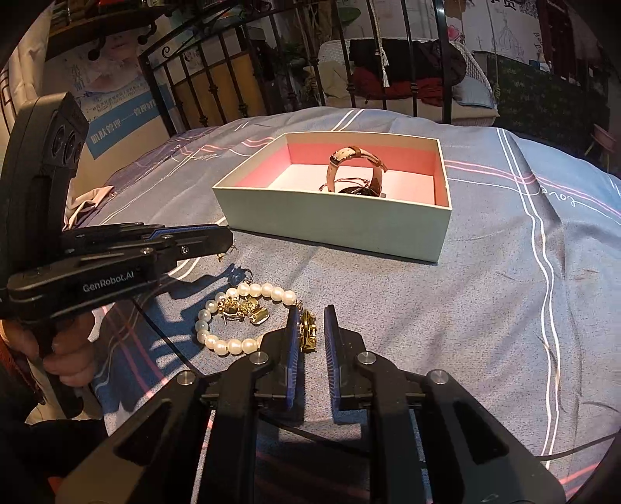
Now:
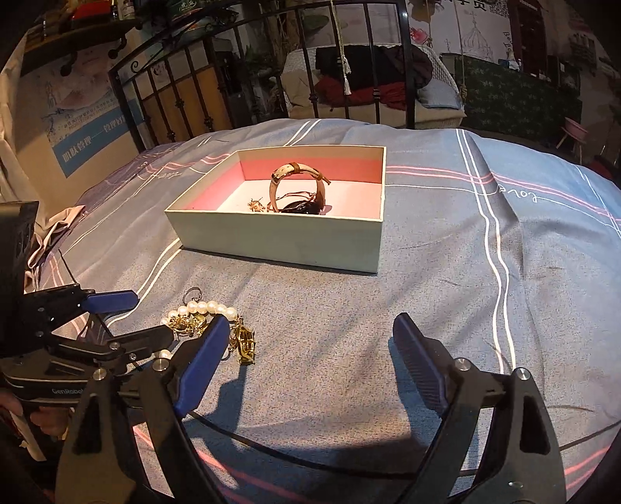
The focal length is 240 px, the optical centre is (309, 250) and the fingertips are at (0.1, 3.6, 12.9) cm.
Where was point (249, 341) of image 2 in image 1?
[311, 328]
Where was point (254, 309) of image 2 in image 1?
[315, 294]
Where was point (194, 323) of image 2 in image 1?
[245, 307]
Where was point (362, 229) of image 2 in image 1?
[431, 216]
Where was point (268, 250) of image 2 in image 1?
[327, 233]
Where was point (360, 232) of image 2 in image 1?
[428, 219]
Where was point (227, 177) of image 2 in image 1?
[274, 159]
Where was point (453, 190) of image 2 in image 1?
[499, 188]
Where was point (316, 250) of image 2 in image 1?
[380, 235]
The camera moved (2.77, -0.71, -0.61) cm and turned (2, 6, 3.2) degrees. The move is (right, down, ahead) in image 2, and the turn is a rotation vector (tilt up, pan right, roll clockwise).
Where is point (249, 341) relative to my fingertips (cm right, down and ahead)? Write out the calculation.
Same point in image 1: (311, 328)
Lens distortion: too large to triangulate
Depth ≈ 14.3 cm
Right of the camera ≈ -3.8 cm
Down from the camera ≈ 5.9 cm
Offset = (right, down, depth) - fingertips = (-3.8, 5.9, 14.3) - (0.1, 3.6, 12.9) = (-3.9, 2.3, 1.4) cm
Between the fingers? no
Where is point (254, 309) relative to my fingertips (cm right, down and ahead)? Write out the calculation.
Same point in image 1: (315, 294)
Lens distortion: small
Without the rotation = (315, 294) rotated by (-2, -6, -3.2) degrees = (293, 303)
Disparity in x = 293 - 254 = 39 px
Pixels from centre = 293 - 309 = -16 px
Depth = (focal length · move right - pixels from centre · move ahead) / disparity = (240 · 2.77 - (-16) · (-0.61)) / 39 = (664.8 - 9.76) / 39 = 655.04 / 39 = 16.8 cm
Right of the camera ≈ -4.0 cm
Down from the camera ≈ 4.3 cm
Offset = (right, down, depth) - fingertips = (-4.0, 4.3, 16.8) - (0.1, 3.6, 12.9) = (-4.1, 0.7, 3.9) cm
Between the fingers? no
